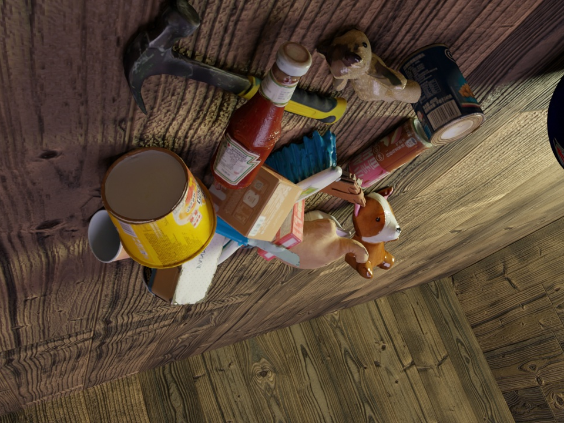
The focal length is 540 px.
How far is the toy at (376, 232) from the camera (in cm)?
118.9
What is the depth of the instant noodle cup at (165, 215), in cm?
69.2
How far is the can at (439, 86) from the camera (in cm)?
70.2
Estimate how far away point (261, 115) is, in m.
0.557
